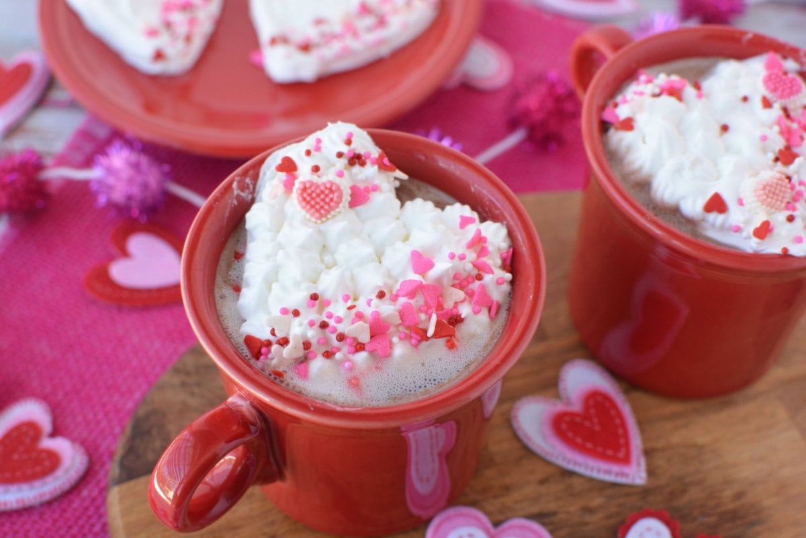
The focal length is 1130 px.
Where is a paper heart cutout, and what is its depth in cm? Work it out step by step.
Location: (584, 427)
Edge pixels: (527, 396), (645, 467)
Span in pixels = √((645 - 527)² + (467 - 396)²) = 138 px
Physical span ≈ 3.9 cm
Distance = focal length × physical span / span in pixels = 1130 × 3.9 / 138 = 31.9 cm
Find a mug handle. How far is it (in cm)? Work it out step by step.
Location: (211, 465)
Edge pixels: (160, 518), (261, 415)
Span in pixels = √((261 - 160)² + (518 - 415)²) = 144 px
Physical span ≈ 3.4 cm
Distance = focal length × physical span / span in pixels = 1130 × 3.4 / 144 = 26.7 cm
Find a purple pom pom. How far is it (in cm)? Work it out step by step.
Location: (129, 180)
Edge pixels: (97, 155), (161, 206)
Span in pixels = √((161 - 97)² + (206 - 155)²) = 82 px
Physical span ≈ 2.7 cm
Distance = focal length × physical span / span in pixels = 1130 × 2.7 / 82 = 37.2 cm
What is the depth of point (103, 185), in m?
0.380
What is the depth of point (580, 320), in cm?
33.8
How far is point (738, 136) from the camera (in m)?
0.303
